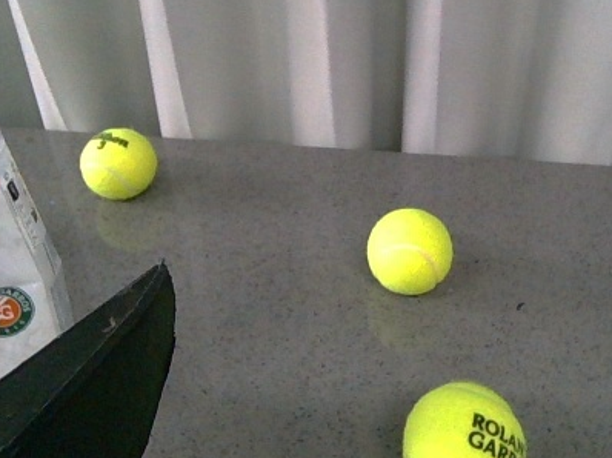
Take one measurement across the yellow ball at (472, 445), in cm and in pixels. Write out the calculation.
True size ≈ 6.2 cm
Opposite edges: (403, 445), (525, 445)
Apparent size = 525 − 403 = 122 px
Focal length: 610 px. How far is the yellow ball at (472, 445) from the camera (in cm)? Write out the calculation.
Depth = focal length × true size ÷ apparent size = 610 × 6.2 ÷ 122 = 31.0 cm
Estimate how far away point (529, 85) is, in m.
0.67
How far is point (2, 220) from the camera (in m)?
0.26
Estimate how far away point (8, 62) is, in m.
0.69
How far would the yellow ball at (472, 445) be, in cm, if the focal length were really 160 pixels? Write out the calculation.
Depth = focal length × true size ÷ apparent size = 160 × 6.2 ÷ 122 = 8.1 cm
